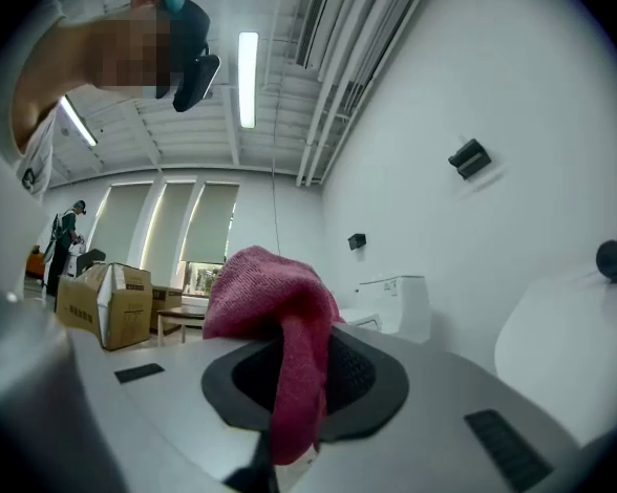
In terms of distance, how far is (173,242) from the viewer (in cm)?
206.9

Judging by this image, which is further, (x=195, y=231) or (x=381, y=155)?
(x=195, y=231)

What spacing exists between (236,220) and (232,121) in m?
1.468

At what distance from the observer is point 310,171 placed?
248.6 cm

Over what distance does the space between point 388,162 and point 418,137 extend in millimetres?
324

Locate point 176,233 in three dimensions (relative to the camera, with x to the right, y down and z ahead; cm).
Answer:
(-211.1, -20.9, 212.5)

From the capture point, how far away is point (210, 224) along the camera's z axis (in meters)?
2.326

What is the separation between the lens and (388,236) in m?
1.109

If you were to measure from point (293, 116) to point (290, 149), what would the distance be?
1.965ft

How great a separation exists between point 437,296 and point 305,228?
2.087m

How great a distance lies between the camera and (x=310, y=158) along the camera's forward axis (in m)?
2.517

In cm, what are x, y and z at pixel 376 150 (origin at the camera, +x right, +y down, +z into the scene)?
(61.6, -88.1, 125.5)

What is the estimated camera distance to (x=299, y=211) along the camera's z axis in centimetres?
265.2

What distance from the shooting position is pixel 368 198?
54.52 inches

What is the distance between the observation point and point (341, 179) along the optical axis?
2.015 m

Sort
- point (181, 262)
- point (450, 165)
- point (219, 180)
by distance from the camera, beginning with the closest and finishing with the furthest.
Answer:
point (450, 165) → point (181, 262) → point (219, 180)

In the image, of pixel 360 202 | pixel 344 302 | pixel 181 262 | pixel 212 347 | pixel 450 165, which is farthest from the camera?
pixel 181 262

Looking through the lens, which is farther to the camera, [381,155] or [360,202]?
[360,202]

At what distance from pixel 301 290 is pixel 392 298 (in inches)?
27.30

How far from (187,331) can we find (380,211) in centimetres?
260.6

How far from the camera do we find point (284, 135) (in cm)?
218.8

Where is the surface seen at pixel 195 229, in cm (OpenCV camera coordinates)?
(-182.2, -27.8, 225.3)

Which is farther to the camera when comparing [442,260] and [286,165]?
[286,165]
